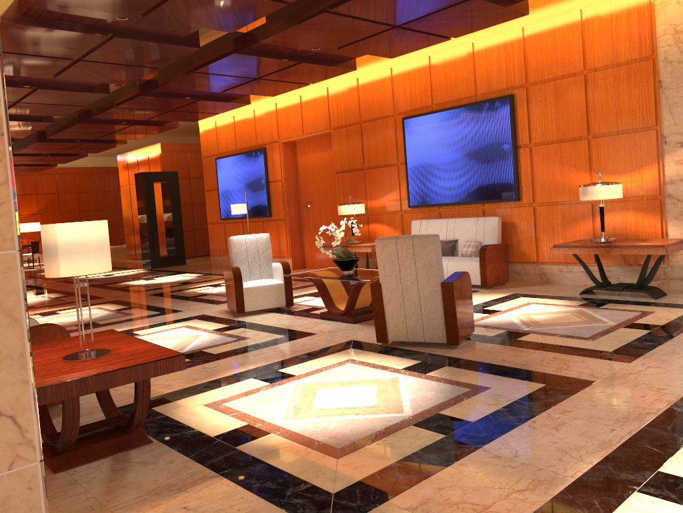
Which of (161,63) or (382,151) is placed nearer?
(161,63)

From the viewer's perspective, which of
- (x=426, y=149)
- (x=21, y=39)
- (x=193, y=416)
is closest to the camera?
(x=193, y=416)

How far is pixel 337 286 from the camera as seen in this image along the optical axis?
6.85m

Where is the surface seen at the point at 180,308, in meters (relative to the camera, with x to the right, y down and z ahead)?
(-2.23, 1.05, 8.18)

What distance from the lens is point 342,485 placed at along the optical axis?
2.65 metres

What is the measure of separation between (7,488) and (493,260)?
22.6 feet

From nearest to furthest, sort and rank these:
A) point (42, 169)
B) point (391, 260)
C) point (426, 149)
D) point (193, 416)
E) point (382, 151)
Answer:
point (193, 416) < point (391, 260) < point (426, 149) < point (382, 151) < point (42, 169)

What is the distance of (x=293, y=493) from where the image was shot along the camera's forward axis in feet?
8.56

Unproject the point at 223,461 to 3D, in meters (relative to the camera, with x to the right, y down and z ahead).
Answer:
(-0.60, 1.16, 3.01)

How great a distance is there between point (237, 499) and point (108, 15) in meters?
5.24

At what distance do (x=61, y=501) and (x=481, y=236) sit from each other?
21.5ft

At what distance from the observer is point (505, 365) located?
169 inches

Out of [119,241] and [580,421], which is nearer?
[580,421]

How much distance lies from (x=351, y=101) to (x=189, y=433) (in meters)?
7.87

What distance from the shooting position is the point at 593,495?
240 cm

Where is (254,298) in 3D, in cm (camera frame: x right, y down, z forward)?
(-107, 80, 724)

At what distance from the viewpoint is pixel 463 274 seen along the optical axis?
198 inches

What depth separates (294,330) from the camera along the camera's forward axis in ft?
20.1

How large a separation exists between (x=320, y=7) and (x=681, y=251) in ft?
16.0

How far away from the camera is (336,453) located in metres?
3.00

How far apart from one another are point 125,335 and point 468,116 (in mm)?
6243

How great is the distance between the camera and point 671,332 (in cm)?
489

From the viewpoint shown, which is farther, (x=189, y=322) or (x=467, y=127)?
(x=467, y=127)
